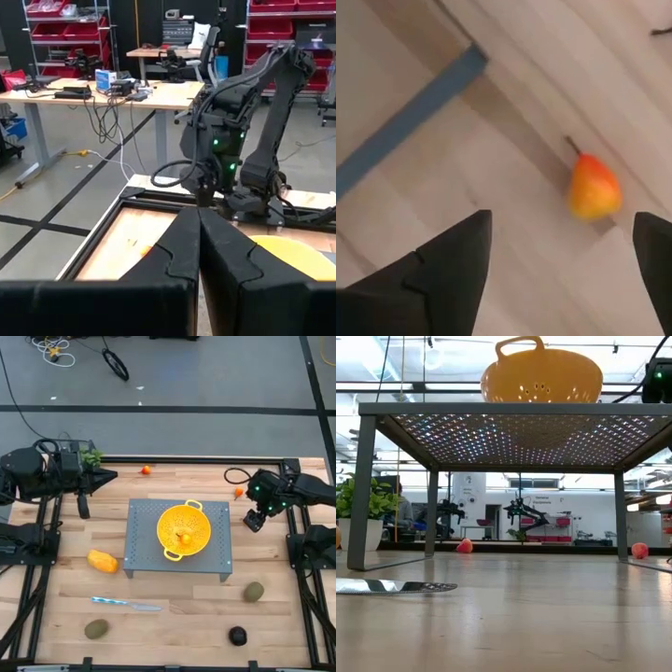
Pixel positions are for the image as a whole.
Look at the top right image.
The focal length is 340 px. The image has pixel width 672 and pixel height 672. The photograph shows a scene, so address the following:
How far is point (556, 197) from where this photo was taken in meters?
0.205

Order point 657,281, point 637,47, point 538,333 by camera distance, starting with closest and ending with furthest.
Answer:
1. point 657,281
2. point 637,47
3. point 538,333

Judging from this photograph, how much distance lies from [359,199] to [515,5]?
15.7 centimetres

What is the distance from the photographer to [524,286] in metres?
0.213

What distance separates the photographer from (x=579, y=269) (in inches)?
8.11

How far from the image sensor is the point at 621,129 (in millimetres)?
196

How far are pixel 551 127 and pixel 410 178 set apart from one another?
0.310ft

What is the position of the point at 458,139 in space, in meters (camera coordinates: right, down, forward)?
(-0.028, -0.018, 0.213)

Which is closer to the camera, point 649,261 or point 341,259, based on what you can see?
point 649,261

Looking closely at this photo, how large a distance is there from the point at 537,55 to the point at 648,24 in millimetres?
68

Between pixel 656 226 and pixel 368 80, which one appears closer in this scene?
pixel 656 226

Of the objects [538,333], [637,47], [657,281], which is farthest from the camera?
[538,333]

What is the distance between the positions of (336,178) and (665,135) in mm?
208

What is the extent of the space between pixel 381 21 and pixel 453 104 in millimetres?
69

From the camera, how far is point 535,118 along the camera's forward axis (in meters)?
0.204

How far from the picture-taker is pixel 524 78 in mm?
204

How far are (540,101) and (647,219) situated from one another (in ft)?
0.405

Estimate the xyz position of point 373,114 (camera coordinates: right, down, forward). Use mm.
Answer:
(-81, -34, 221)

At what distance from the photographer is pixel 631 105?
0.194m

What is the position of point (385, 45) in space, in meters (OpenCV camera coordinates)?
(-0.073, -0.076, 0.217)

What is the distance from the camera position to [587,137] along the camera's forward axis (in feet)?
0.655

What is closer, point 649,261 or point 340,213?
point 649,261

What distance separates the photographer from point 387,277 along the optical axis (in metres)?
0.065
